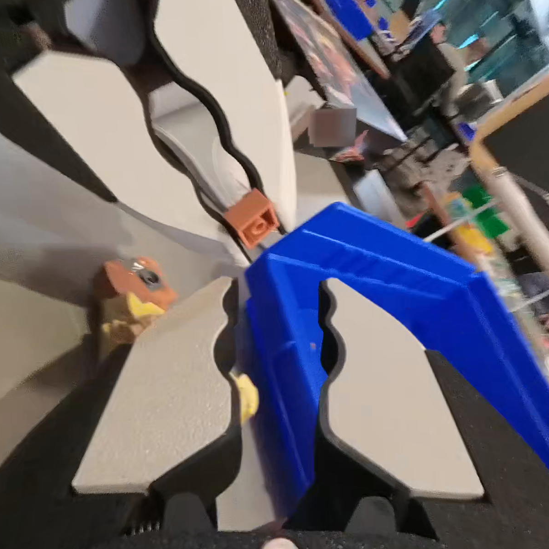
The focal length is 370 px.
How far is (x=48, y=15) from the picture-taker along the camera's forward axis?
10.8cm

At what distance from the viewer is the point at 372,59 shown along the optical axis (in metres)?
2.423

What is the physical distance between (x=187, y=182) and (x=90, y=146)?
0.031 metres

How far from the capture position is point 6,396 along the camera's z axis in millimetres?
150

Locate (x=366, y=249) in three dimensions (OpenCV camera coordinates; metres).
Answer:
(0.069, -0.017, 0.275)

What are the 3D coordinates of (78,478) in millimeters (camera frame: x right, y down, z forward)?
(-34, 35, 61)

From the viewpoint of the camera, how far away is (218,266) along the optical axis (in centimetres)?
28.1

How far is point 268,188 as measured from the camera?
0.141 metres

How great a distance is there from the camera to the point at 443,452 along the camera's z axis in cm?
6.6

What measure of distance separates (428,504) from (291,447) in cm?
15.6

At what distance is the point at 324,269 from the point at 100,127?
0.185 m

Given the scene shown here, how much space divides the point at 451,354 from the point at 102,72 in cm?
41.7

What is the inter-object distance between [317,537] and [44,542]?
41mm

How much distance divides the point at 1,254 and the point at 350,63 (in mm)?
649

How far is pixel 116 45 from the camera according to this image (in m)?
0.137

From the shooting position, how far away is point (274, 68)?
12.9 cm

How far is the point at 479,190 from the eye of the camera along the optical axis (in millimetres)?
1911

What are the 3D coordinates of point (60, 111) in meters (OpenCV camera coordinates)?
(-0.063, -0.047, 0.115)
